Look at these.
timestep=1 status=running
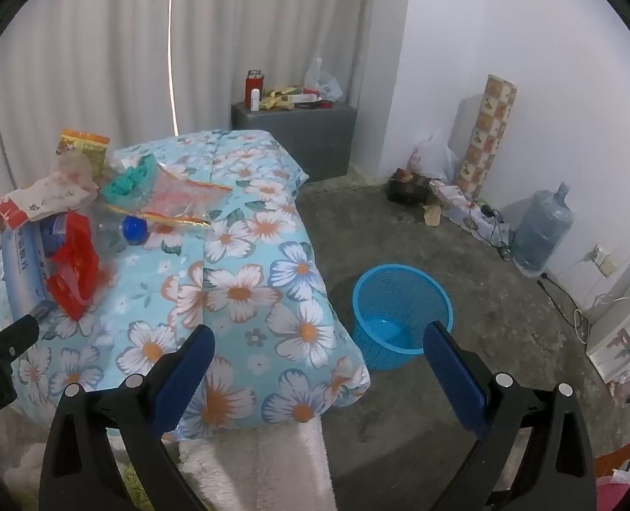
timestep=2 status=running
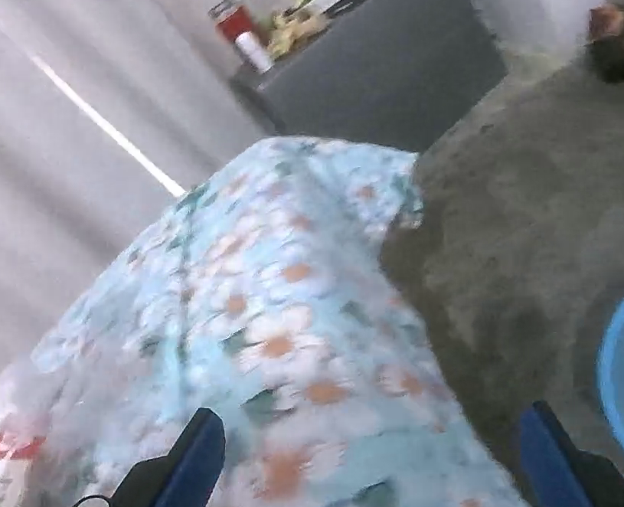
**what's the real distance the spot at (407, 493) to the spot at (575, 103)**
106.2 cm

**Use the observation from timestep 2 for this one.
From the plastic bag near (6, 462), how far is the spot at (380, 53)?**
103.6 cm

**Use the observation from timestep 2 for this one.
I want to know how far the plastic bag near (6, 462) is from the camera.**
34.3 cm

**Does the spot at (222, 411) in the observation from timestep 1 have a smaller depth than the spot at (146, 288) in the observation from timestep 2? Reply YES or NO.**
YES

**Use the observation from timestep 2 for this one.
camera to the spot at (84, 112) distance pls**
106.2 cm

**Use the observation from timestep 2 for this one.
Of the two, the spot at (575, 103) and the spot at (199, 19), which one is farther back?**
The spot at (199, 19)

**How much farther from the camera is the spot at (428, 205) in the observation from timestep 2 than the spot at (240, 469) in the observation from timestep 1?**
89.8 cm

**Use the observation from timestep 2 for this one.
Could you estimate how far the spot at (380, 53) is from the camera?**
101.5 cm

